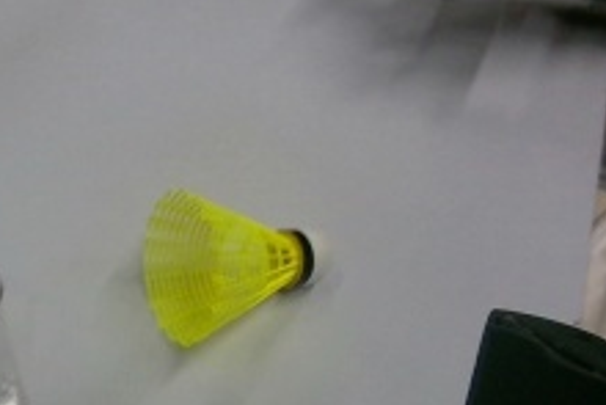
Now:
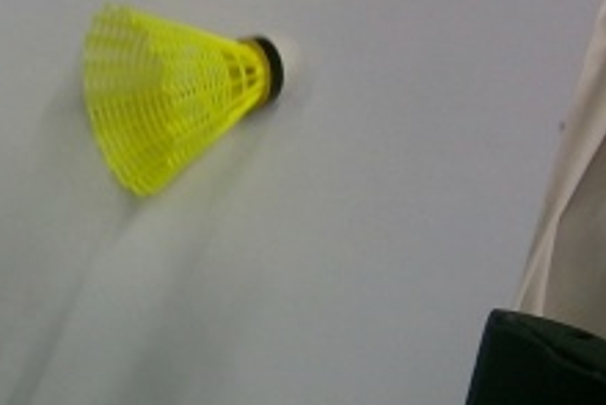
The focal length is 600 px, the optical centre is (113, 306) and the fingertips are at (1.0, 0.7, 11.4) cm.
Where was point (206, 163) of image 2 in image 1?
[246, 330]
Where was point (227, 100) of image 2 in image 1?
[265, 270]
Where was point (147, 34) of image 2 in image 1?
[199, 208]
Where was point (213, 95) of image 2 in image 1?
[252, 264]
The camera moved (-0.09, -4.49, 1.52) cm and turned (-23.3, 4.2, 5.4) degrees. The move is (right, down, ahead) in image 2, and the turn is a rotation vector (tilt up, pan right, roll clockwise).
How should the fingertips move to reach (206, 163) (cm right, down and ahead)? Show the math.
In image 1: (246, 330)
Lens distortion: small
Without the rotation = (246, 330) rotated by (23.3, -4.2, -5.4) degrees = (198, 65)
Parallax in y = 65 - 163 = -98 px
Pixels from centre = 65 - 306 = -241 px
Depth = (focal length · move down - pixels from centre · move ahead) / parallax = (600 · (-4.49) - (-241) · 1.52) / (-98) = (-2694 - (-366.32)) / (-98) = -2327.68 / (-98) = 23.8 cm
Right of the camera = (x - centre x) · depth / focal length = (206 - 113) · 23.8 / 600 = 3.7 cm
Down from the camera = (y - centre y) · depth / focal length = (163 - 306) · 23.8 / 600 = -5.7 cm
Offset = (right, down, depth) - fingertips = (3.7, -5.7, 23.8) - (1.0, 0.7, 11.4) = (2.7, -6.4, 12.4) cm
Would the fingertips close on that exact spot? no
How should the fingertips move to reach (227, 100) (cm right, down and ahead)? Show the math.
In image 1: (265, 270)
Lens distortion: small
Without the rotation = (265, 270) rotated by (23.3, -4.2, -5.4) degrees = (217, -7)
Parallax in y = -7 - 100 = -107 px
Pixels from centre = -7 - 306 = -313 px
Depth = (focal length · move down - pixels from centre · move ahead) / parallax = (600 · (-4.49) - (-313) · 1.52) / (-107) = (-2694 - (-475.76)) / (-107) = -2218.24 / (-107) = 20.7 cm
Right of the camera = (x - centre x) · depth / focal length = (227 - 113) · 20.7 / 600 = 3.9 cm
Down from the camera = (y - centre y) · depth / focal length = (100 - 306) · 20.7 / 600 = -7.1 cm
Offset = (right, down, depth) - fingertips = (3.9, -7.1, 20.7) - (1.0, 0.7, 11.4) = (2.9, -7.8, 9.3) cm
Would the fingertips close on that exact spot? no
